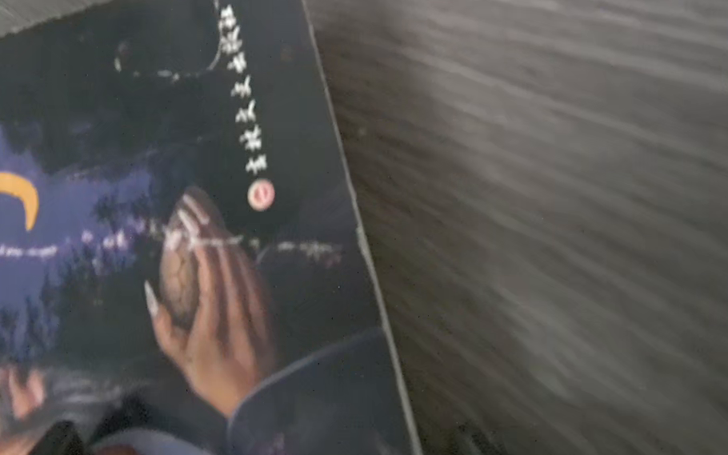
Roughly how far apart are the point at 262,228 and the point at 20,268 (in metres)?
0.050

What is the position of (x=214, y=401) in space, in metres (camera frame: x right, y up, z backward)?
(-0.026, -0.027, -0.093)

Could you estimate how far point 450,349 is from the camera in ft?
0.360

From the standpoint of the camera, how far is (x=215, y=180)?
0.100 meters

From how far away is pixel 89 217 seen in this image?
10.0 centimetres

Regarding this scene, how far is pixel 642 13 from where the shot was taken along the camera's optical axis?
95 mm

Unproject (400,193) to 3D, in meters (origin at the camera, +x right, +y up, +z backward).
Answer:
(0.007, 0.007, -0.118)

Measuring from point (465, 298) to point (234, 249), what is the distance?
44 mm

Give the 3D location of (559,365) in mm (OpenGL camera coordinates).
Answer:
(31, -20, -100)

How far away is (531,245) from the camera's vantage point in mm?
103

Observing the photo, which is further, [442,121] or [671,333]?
[442,121]

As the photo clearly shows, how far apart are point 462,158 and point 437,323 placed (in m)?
0.030

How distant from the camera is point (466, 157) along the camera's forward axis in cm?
11.0

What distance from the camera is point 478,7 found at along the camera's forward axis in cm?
11.0

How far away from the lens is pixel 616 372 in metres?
0.096

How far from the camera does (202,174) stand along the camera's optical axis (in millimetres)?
100

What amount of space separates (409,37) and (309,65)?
2.8cm
